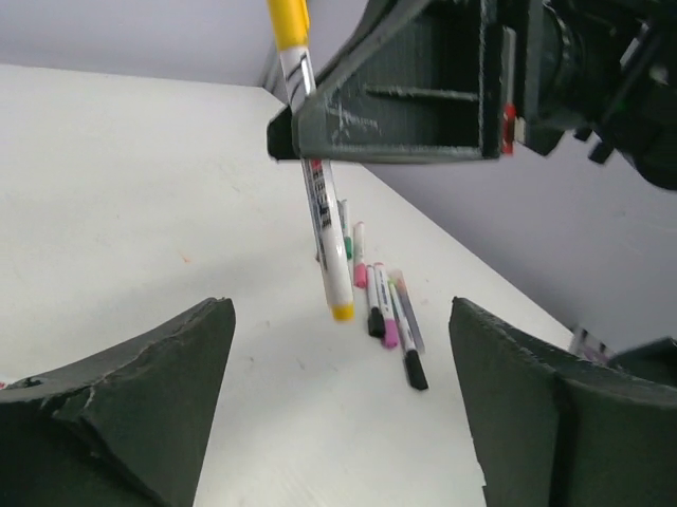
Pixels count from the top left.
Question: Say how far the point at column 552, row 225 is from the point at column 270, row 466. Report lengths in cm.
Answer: Around 52.9 cm, point to point.

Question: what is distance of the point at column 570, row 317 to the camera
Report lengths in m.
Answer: Roughly 0.626 m from the viewpoint.

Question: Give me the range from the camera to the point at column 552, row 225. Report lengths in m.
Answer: 0.610 m.

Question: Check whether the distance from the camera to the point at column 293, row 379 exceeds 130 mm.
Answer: yes

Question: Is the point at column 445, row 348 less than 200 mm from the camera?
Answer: no

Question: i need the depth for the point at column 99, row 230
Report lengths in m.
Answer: The camera is 0.360 m from the point at column 99, row 230.

